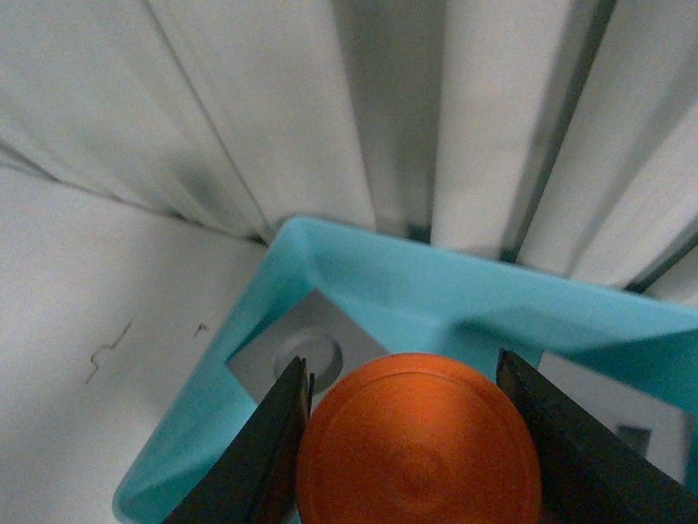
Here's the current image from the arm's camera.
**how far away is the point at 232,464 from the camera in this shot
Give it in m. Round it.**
0.07

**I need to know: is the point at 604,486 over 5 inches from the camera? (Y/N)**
N

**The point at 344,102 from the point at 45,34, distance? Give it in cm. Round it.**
20

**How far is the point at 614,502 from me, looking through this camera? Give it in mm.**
61

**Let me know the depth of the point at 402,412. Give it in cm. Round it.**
8

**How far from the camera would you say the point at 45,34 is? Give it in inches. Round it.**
11

